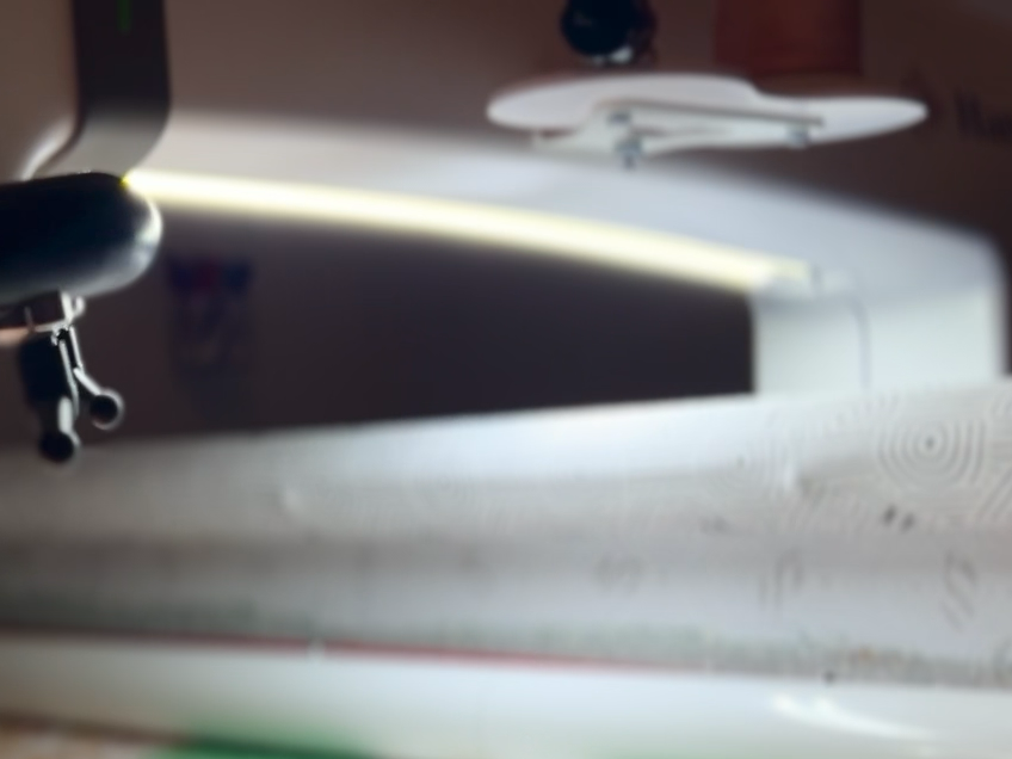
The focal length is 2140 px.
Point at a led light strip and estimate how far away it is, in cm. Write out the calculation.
Position in the image: (477, 226)
Endpoints: (129, 179), (807, 276)
Size in the image = √((807 − 129)² + (276 − 179)²) = 685 px
True size ≈ 21.4 cm
Depth = focal length × true size ÷ size in the image = 2140 × 21.4 ÷ 685 = 66.9 cm
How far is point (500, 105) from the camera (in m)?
0.602
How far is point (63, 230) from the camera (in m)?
0.471
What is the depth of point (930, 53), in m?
0.708
